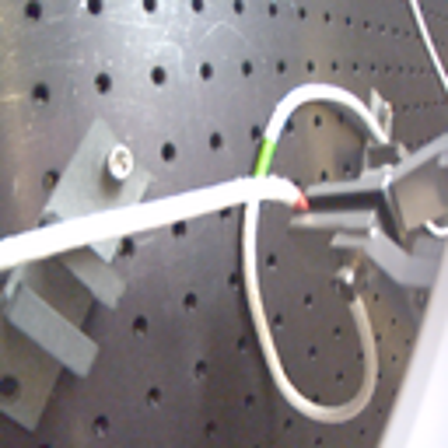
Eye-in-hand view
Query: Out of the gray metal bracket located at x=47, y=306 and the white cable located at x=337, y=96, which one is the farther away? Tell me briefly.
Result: It's the white cable.
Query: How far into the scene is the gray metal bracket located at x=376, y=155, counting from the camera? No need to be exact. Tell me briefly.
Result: Maybe 23 cm.
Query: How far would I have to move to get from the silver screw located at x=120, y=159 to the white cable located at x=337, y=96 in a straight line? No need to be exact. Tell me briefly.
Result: Roughly 13 cm.
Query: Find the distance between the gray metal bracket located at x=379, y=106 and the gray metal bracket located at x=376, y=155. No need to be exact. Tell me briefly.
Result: About 4 cm apart.
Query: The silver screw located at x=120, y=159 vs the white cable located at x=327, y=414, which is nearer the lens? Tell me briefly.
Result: It looks like the silver screw is nearer.
